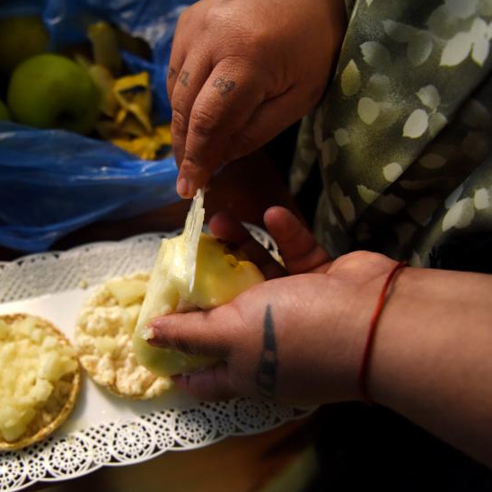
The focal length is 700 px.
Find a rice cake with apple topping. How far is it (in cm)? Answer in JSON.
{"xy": [8, 382], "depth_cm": 45.2}
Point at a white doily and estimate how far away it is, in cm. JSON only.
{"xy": [95, 406], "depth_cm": 46.6}
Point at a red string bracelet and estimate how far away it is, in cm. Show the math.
Position in the image: (372, 334)
Edges: (361, 397), (399, 262)
Size in the image = √((399 − 361)² + (397 − 262)²) = 140 px
Physical size ≈ 6.5 cm
Distance from the camera = focal length × physical size / size in the image = 700 × 6.5 / 140 = 32.5 cm
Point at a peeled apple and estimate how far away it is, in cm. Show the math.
Position in the image: (181, 296)
Edges: (142, 364), (223, 244)
Size in the image = √((223 − 142)² + (364 − 244)²) = 145 px
Physical size ≈ 8.3 cm
Distance from the camera = focal length × physical size / size in the image = 700 × 8.3 / 145 = 40.1 cm
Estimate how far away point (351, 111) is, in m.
0.39
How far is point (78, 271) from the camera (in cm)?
51.9
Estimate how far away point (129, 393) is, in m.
0.46
